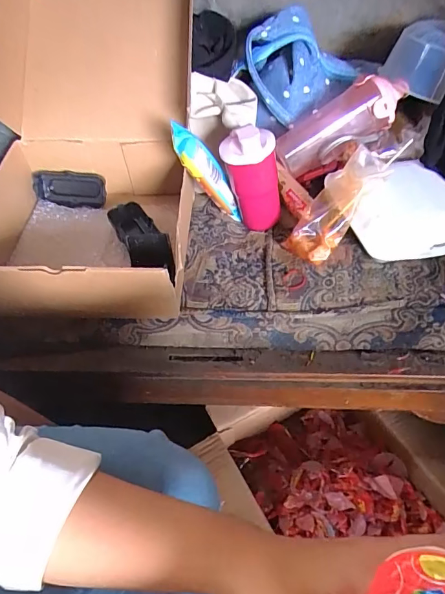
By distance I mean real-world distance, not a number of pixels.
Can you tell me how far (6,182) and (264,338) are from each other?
1.433 ft

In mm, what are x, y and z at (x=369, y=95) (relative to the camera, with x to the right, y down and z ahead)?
(230, -315, 642)

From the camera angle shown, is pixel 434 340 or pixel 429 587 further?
pixel 434 340

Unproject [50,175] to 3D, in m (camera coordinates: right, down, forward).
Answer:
(-0.268, -0.191, 0.643)

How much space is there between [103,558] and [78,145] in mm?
553

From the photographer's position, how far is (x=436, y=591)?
172mm

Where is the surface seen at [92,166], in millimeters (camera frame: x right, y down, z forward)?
(-204, -204, 643)

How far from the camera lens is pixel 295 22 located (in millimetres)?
691

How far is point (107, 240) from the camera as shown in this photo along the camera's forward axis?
0.598 meters

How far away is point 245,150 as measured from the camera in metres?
0.542

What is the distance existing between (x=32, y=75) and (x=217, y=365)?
69.9 cm

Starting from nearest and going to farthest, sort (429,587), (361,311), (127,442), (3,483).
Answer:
(429,587), (3,483), (127,442), (361,311)

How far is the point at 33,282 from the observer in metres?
0.468

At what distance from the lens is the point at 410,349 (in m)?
0.530

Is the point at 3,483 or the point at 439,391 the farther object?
the point at 439,391

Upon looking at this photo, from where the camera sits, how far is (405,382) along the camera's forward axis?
53.1 centimetres

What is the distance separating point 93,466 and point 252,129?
44.1 cm

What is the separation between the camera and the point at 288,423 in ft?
2.405

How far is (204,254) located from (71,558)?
0.413m

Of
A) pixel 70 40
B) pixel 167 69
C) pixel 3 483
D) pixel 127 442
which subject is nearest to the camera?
pixel 3 483

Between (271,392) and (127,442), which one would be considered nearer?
(127,442)

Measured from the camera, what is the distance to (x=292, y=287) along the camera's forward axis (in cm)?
54.6
